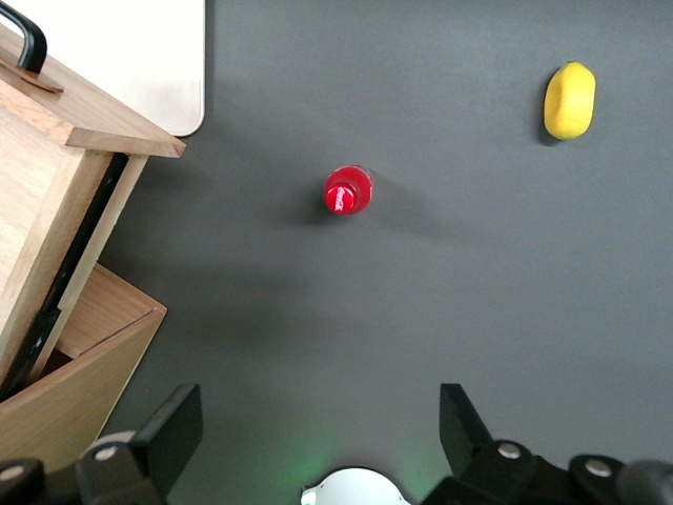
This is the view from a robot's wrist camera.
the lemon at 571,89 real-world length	8.6 centimetres
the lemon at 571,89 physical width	5.4 centimetres
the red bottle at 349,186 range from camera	36.8 centimetres
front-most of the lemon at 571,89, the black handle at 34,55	the black handle
